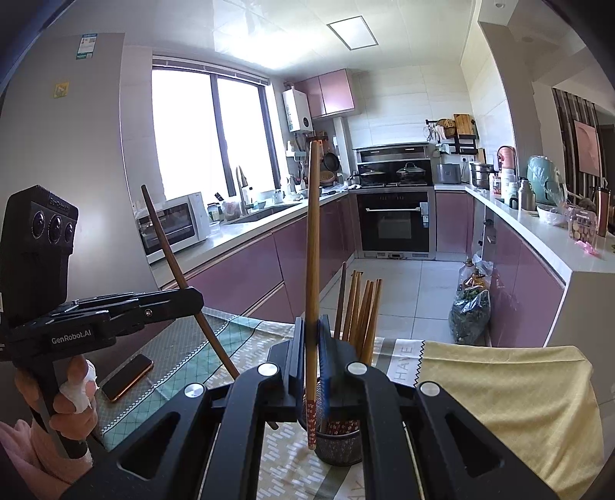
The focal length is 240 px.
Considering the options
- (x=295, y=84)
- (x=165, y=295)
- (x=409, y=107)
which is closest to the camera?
(x=165, y=295)

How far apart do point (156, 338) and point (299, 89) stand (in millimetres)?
3035

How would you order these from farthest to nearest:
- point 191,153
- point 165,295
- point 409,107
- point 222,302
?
1. point 409,107
2. point 191,153
3. point 222,302
4. point 165,295

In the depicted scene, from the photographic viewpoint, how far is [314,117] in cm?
246.8

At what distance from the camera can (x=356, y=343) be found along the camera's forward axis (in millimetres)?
234

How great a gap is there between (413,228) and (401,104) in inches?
60.31

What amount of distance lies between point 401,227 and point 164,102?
2440mm

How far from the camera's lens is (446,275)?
76.66 inches

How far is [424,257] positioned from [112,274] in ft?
8.353

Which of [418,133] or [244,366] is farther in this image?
[418,133]

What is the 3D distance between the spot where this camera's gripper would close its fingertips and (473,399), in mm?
299

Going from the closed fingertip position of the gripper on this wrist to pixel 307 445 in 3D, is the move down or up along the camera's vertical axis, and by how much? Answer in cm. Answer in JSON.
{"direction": "down", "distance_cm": 19.7}

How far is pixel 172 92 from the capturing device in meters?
1.201

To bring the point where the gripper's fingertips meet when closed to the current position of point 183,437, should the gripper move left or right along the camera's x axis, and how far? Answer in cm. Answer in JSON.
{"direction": "left", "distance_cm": 3.5}

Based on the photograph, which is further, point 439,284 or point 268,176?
point 268,176

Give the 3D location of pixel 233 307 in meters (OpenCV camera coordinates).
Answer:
(-0.359, 0.194, 1.074)

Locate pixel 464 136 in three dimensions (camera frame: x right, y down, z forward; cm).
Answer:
(174.9, -146.0, 193.7)

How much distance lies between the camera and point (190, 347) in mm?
470

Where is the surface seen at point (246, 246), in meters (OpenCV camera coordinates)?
(-0.309, -0.099, 1.149)

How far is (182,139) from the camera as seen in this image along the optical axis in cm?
138.1

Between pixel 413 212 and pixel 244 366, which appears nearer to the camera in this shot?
pixel 244 366

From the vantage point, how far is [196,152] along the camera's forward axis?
152.5cm

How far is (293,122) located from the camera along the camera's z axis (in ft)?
7.508

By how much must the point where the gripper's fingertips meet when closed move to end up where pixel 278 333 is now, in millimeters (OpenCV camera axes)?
(-64, 104, 349)

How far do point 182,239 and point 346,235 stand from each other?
180.8cm

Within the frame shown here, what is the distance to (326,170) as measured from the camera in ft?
9.125

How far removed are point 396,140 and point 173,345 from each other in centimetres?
288.9
